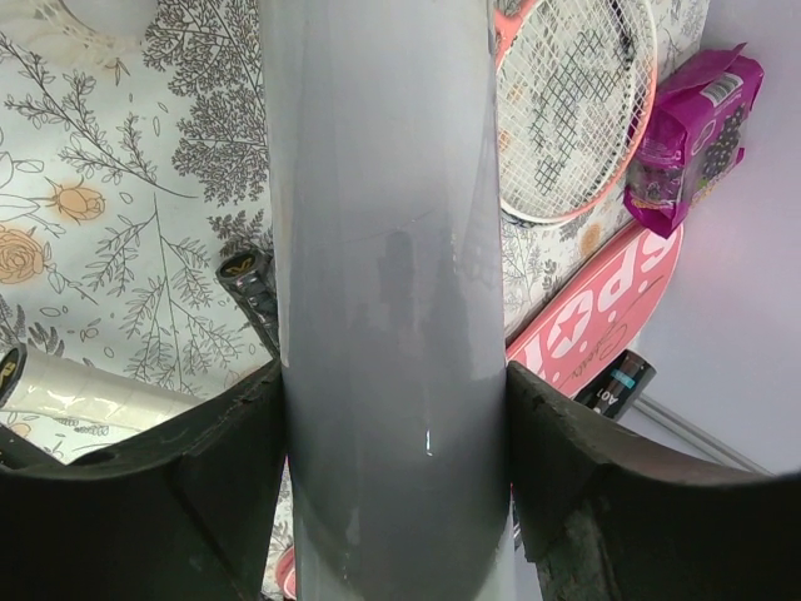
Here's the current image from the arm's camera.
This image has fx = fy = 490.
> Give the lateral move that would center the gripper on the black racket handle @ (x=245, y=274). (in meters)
Left: 0.089 m.
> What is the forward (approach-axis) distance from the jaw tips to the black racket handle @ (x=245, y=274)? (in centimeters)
11.3 cm.
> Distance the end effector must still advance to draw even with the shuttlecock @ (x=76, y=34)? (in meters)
0.134 m.
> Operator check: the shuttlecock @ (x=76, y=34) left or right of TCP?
Left.
